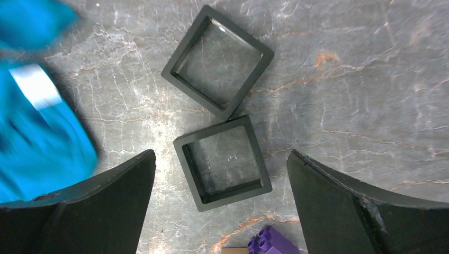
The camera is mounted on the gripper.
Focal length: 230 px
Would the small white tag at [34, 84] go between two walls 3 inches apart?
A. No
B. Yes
B. Yes

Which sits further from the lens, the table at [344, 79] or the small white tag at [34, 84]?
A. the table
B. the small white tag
B. the small white tag

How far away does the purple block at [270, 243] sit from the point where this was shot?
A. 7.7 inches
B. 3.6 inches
A. 7.7 inches

